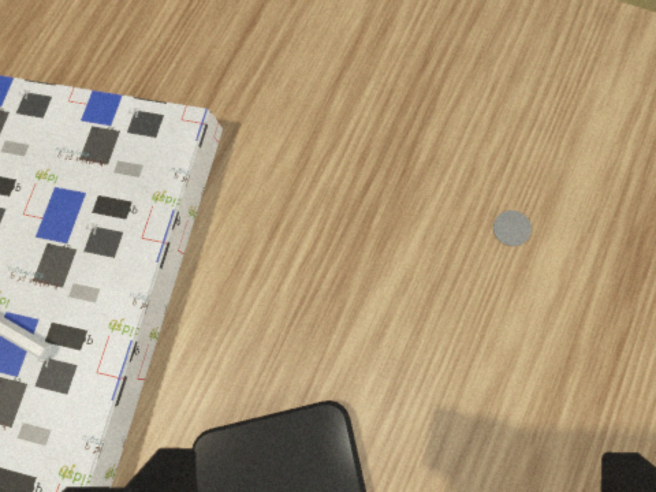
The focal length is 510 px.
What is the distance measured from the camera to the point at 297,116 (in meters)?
0.297

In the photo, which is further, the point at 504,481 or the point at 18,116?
the point at 18,116

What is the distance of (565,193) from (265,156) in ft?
0.538

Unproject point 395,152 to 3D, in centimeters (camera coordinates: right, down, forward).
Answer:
(3.8, -5.2, 28.3)

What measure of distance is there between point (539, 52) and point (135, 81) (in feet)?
0.784

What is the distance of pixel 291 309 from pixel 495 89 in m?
0.167

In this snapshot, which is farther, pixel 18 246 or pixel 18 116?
pixel 18 116

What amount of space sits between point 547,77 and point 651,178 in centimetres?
7.9

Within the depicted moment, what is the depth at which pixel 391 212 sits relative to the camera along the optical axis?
27.4 cm

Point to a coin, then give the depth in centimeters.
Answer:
[511, 228], 26.1 centimeters

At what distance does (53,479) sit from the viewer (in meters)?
0.239

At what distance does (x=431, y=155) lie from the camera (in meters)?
0.280

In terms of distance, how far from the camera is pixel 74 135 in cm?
28.7

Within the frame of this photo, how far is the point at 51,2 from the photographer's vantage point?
343mm

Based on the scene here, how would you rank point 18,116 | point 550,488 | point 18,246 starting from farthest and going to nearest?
1. point 18,116
2. point 18,246
3. point 550,488

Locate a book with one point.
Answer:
[56,264]

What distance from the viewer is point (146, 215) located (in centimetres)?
26.8

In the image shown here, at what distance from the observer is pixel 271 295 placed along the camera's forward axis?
10.66 inches

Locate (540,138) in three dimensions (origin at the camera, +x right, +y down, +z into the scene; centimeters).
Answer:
(11.6, -5.8, 27.4)
